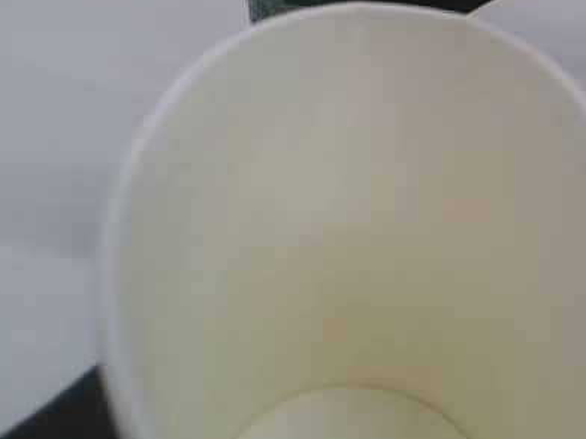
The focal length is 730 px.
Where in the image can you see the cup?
(392, 266)

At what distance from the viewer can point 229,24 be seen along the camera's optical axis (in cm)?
38.5

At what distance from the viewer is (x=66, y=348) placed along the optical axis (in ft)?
0.819

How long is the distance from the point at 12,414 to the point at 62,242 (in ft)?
0.223

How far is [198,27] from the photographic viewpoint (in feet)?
1.255

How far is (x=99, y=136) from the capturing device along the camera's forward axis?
32.3 cm

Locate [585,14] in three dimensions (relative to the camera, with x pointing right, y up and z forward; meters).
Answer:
(0.164, 0.115, 0.395)

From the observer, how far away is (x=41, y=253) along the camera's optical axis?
0.911 ft

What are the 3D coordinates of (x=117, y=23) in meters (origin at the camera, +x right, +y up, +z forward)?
(-0.092, 0.103, 0.386)

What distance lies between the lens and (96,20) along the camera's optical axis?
387mm

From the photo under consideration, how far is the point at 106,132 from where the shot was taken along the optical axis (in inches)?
12.76

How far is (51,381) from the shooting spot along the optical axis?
9.51 inches
